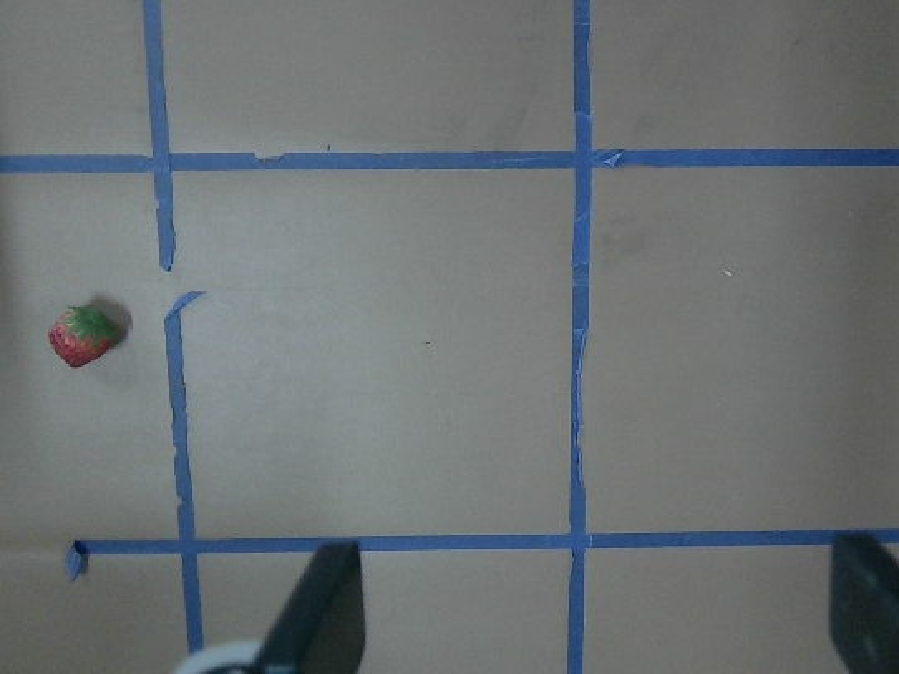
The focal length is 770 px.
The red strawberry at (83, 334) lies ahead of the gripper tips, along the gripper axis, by 0.27 metres.
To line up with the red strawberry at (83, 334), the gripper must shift left.
